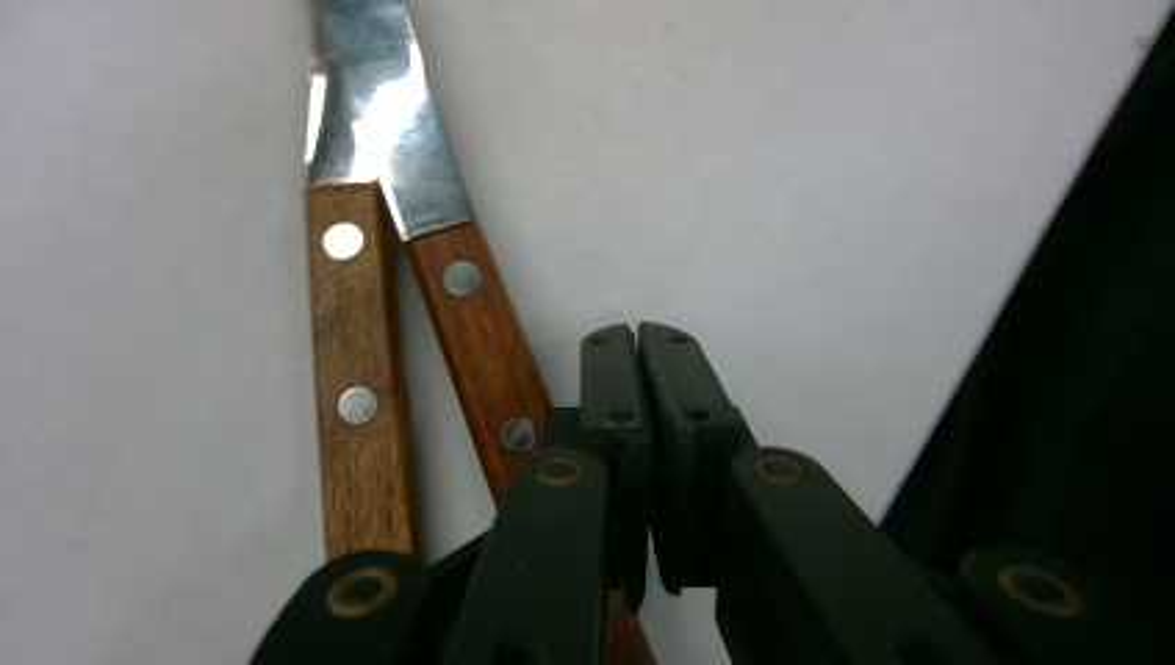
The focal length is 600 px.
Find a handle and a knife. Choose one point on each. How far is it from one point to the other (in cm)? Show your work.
Handle: at (361, 380), depth ≈ 8.5 cm
Knife: at (381, 145), depth ≈ 9.3 cm
Gap in the image plane ≈ 3.6 cm
Depth gap = 9.3 - 8.5 = 0.8 cm
Total distance = √(gap in the image plane² + depth gap²) = √(3.6² + 0.8²) = 3.7 cm
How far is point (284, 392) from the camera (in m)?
0.10
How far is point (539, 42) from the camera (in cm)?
12.0
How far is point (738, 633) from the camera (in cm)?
6.8
